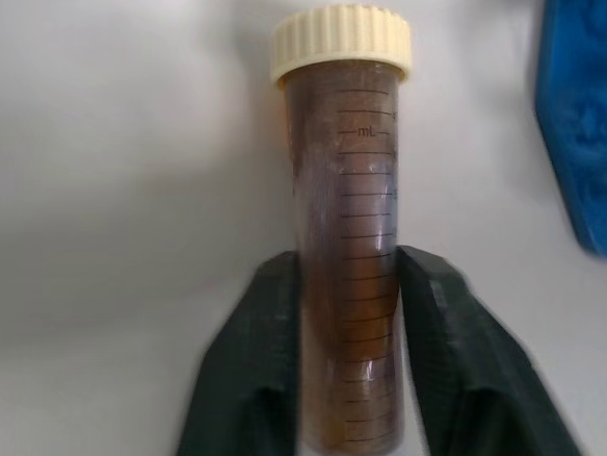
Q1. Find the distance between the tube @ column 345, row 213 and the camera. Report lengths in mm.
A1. approx. 86 mm

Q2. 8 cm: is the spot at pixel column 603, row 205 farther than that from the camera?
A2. yes

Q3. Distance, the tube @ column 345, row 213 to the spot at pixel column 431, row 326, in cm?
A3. approx. 2.9 cm

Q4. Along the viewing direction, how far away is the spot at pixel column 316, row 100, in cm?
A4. approx. 8.4 cm

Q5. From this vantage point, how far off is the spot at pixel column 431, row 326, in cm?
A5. approx. 7.0 cm

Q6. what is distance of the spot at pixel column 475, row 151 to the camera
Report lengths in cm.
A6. approx. 12.6 cm

